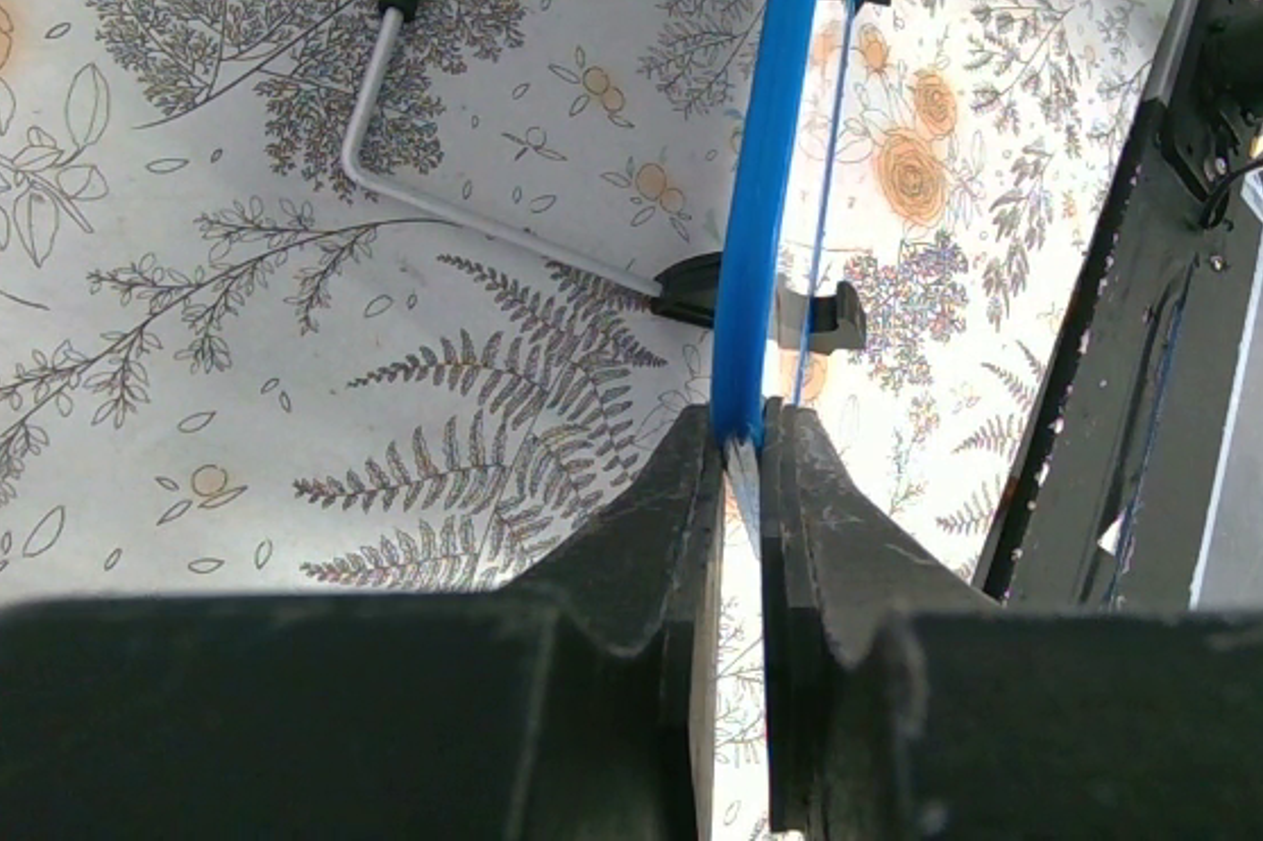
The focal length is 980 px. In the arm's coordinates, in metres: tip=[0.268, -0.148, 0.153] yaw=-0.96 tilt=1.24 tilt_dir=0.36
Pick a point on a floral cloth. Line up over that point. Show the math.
Floral cloth: pixel (180, 375)
Going straight down, the gripper lands at: (437, 498)
Offset right in the image: about -0.064 m
Offset up in the image: about 0.024 m
Image right, in the arm's axes = (cos(yaw), sin(yaw)) = (cos(-0.96), sin(-0.96)) = (0.574, -0.819)
Image up, in the arm's axes = (-sin(yaw), cos(yaw)) = (0.819, 0.574)
Move = offset right * image right + offset up * image up = -0.064 * (0.574, -0.819) + 0.024 * (0.819, 0.574) = (-0.017, 0.066) m
Target = tip + move = (0.268, -0.148) + (-0.017, 0.066) = (0.251, -0.082) m
Length of the move = sqrt((-0.017)^2 + 0.066^2) = 0.068 m
Lined up already (within 0.02 m)? 0.068 >= 0.02, so no
